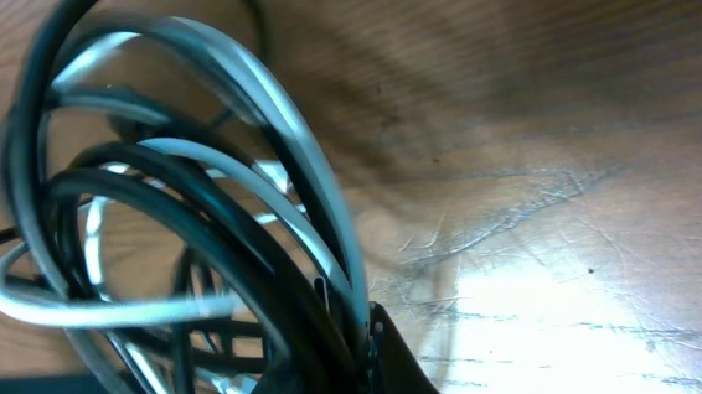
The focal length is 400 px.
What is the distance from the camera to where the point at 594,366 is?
168 mm

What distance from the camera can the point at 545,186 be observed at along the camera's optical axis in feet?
0.547

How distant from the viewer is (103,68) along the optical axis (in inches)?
11.25

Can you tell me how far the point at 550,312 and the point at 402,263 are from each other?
6.7cm

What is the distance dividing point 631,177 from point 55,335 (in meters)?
0.503

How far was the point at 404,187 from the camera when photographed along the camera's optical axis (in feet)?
0.641

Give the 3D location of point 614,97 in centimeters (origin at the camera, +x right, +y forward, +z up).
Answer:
(9.7, 15.2, 3.7)

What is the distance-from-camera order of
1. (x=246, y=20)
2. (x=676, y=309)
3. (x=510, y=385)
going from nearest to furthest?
(x=676, y=309) → (x=510, y=385) → (x=246, y=20)

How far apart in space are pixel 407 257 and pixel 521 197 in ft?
0.196

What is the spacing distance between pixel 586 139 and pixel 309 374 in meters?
0.142

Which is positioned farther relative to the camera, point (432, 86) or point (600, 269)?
point (432, 86)

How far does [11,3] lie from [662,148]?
1.642ft

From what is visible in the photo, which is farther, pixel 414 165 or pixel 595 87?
pixel 414 165

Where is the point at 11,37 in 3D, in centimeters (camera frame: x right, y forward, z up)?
(-32.3, 36.2, 15.2)

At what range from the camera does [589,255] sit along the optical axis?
0.534 ft

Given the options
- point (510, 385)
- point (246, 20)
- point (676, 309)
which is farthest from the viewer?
point (246, 20)

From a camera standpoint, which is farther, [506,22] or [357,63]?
[357,63]

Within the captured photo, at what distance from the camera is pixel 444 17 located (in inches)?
6.91

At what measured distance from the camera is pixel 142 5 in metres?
0.267

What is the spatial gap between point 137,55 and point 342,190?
0.179m

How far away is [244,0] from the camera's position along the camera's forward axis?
0.225 m

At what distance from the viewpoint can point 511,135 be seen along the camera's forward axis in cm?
17.0

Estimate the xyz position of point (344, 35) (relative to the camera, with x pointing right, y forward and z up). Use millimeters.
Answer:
(-4, 199, 80)
